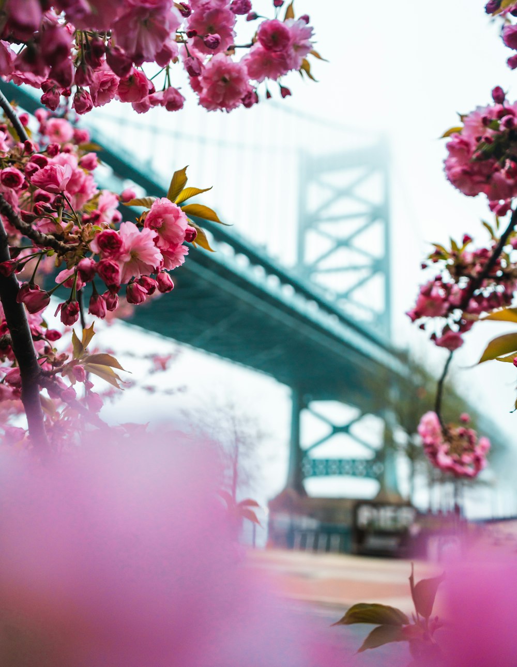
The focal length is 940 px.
> what depth is the green leaf at (374, 615) at
(Unit: millimeters)
877 mm
> What's the z-distance of the point at (223, 562) from the camera in millimeters?
807 mm
> Find the distance between the point at (70, 530) and the camera. (Unit: millimeters)
791 mm
> Find the real distance, not the image one, between the point at (50, 530) and the green leaf at (374, 615). (Unit: millimeters)
312 mm
> How far apart, point to point, are the point at (223, 562) and the point at (70, 530) in millimeters?
133 mm
